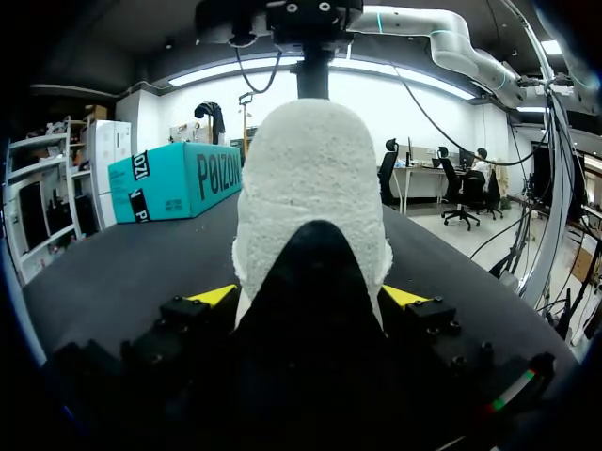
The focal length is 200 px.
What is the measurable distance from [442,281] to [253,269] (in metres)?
0.16

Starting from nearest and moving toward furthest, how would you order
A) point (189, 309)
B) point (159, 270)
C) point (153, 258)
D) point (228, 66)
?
1. point (189, 309)
2. point (159, 270)
3. point (153, 258)
4. point (228, 66)

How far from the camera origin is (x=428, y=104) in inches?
105.51

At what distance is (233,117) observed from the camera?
2.79 meters

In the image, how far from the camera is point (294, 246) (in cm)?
6.6

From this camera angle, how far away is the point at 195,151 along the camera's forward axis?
0.36 m

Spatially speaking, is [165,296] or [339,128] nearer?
[339,128]

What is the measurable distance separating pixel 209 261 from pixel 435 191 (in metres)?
4.00

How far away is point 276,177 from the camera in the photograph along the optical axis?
0.07 m

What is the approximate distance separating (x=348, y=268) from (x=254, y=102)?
3.35 meters

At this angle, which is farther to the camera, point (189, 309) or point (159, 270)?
point (159, 270)

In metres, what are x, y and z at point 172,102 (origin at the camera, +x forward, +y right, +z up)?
(2.531, -2.422, 2.166)

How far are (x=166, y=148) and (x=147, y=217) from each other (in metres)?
0.16

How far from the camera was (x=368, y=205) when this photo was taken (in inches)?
2.81

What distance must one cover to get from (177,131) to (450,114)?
16.996ft

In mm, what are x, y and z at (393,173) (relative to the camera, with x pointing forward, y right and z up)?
(2817, 1379, 747)

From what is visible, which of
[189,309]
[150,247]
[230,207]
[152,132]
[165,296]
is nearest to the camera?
[189,309]

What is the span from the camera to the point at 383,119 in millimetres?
2844

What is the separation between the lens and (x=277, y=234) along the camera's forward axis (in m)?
0.07

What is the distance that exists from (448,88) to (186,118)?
484.6 cm

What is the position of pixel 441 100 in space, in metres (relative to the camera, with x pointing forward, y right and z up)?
(2.625, 2.657, 2.362)

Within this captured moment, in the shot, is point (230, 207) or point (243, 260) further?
point (230, 207)

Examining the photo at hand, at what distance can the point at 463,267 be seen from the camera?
15.2cm
